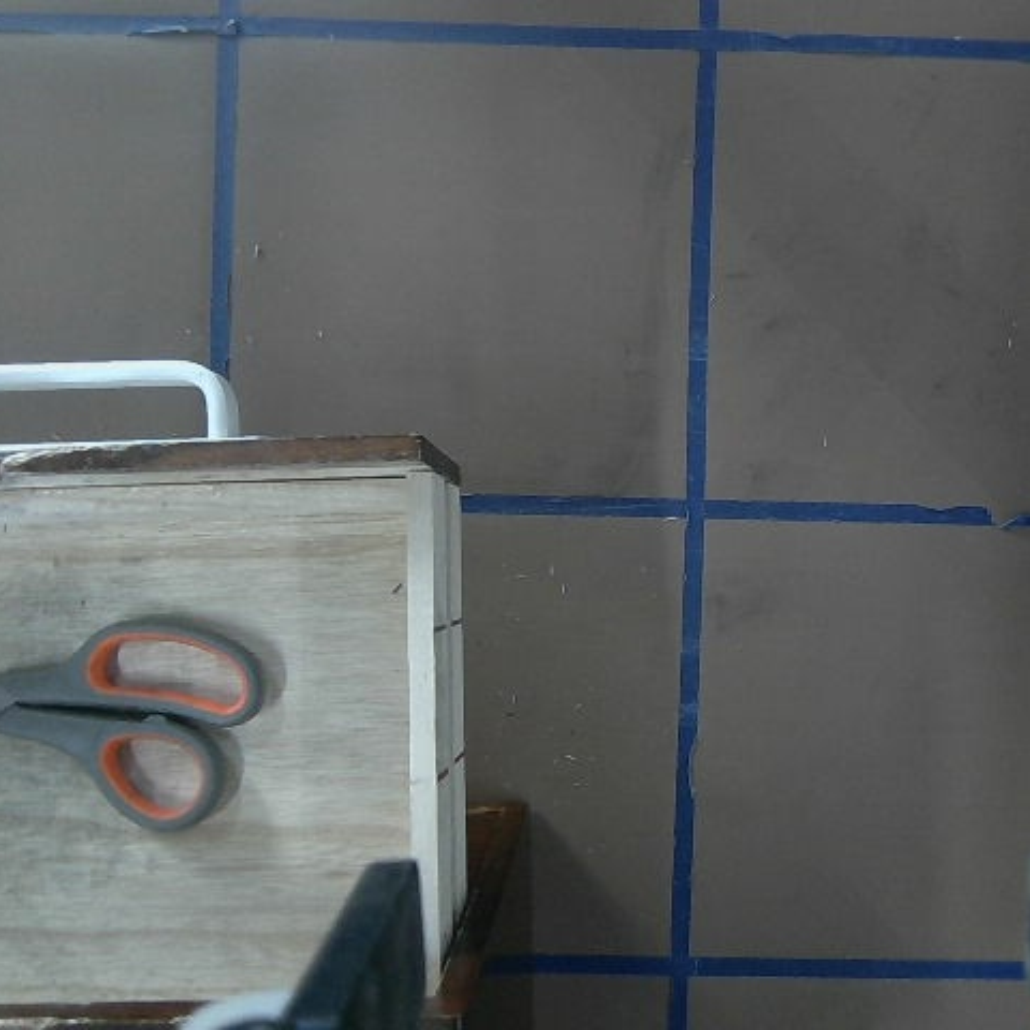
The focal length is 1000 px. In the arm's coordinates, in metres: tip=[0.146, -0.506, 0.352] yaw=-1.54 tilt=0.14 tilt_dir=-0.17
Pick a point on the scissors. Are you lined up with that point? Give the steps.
Scissors: at (121, 724)
Where the gripper would land: (655, 655)
Gap right in the image ≈ -0.207 m
Gap up in the image ≈ -0.009 m
Image right, in the arm's axes = (cos(yaw), sin(yaw)) = (cos(-1.54), sin(-1.54)) = (0.031, -1.000)
Image up, in the arm's axes = (-sin(yaw), cos(yaw)) = (1.000, 0.031)
Move = gap right * image right + gap up * image up = -0.207 * (0.031, -1.000) + (-0.009) * (1.000, 0.031) = (-0.015, 0.207) m
Target = tip + move = (0.146, -0.506) + (-0.015, 0.207) = (0.131, -0.299) m
Length of the move = sqrt((-0.015)^2 + 0.207^2) = 0.208 m
Lined up (within 0.02 m)? 0.208 >= 0.02, so no
